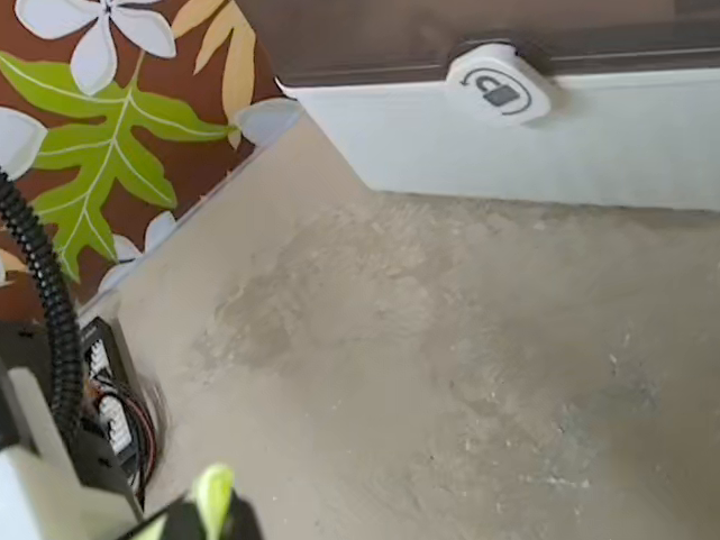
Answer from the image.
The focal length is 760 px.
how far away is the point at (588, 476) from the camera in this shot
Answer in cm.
Looking through the camera, the point at (588, 476) is about 45.2 cm away.
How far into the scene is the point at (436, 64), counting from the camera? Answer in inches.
The distance from the camera to the point at (436, 64) is 17.1 in.
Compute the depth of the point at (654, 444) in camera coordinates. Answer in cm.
The z-distance from the camera to the point at (654, 444) is 44.8 cm.
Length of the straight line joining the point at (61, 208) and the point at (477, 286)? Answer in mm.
As the crow flies, the point at (61, 208) to the point at (477, 286) is 382 mm.
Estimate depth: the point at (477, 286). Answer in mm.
The point at (477, 286) sits 531 mm from the camera.
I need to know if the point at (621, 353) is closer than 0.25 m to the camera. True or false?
false
